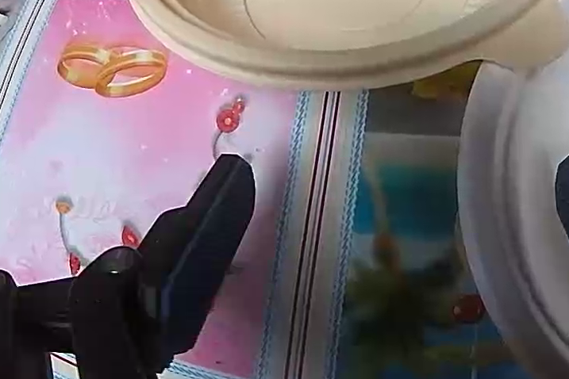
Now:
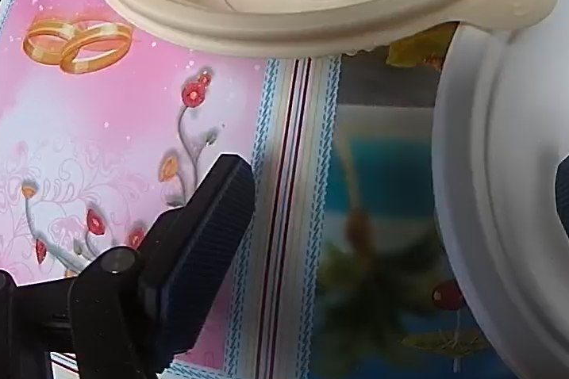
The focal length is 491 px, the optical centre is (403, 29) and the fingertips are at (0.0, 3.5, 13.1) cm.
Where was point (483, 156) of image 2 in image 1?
[503, 181]
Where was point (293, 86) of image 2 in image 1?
[323, 116]
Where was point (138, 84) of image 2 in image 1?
[174, 109]
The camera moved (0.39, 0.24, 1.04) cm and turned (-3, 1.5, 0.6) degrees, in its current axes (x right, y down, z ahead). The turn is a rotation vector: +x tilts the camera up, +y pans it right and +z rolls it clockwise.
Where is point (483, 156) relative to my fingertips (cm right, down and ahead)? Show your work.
Same point in image 1: (503, 181)
Lens distortion: small
Corrected for the turn = (503, 181) rotated by (3, -1.5, -0.6) degrees = (490, 152)
Parallax in x = 490 - 483 = 7 px, too small to triangulate
Depth by eye ~ 9.0 cm
Right of the camera = (x - centre x) * depth / focal length = (483 - 403) * 9.0 / 491 = 1.5 cm
Down from the camera = (y - centre y) * depth / focal length = (156 - 29) * 9.0 / 491 = 2.3 cm
Offset = (right, down, depth) - fingertips = (1.5, 2.3, 9.0) - (0.0, 3.5, 13.1) = (1.5, -1.2, -4.1) cm
Would closing now pinch that exact spot? no
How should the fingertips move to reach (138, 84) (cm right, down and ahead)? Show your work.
Same point in image 1: (174, 109)
Lens distortion: too large to triangulate
Depth by eye ~ 14.2 cm
Right of the camera ~ -8.6 cm
Down from the camera ~ 1.8 cm
Offset = (right, down, depth) - fingertips = (-8.6, 1.8, 14.2) - (0.0, 3.5, 13.1) = (-8.6, -1.7, 1.1) cm
Would closing now pinch that exact spot? no
